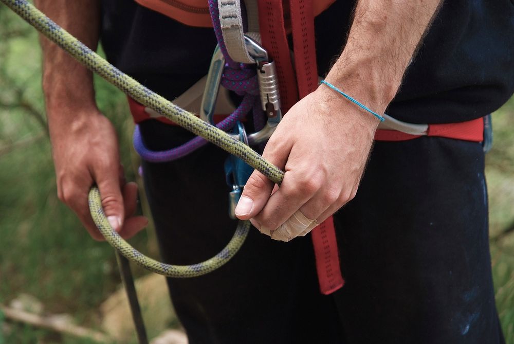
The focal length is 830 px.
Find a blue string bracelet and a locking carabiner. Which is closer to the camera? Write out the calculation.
Blue string bracelet: pixel (353, 101), depth ≈ 71.5 cm
Locking carabiner: pixel (263, 89), depth ≈ 79.1 cm
Comparison: 71.5 < 79.1
Closer: blue string bracelet
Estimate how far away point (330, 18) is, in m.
0.791
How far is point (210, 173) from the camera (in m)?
0.921
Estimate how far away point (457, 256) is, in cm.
84.6
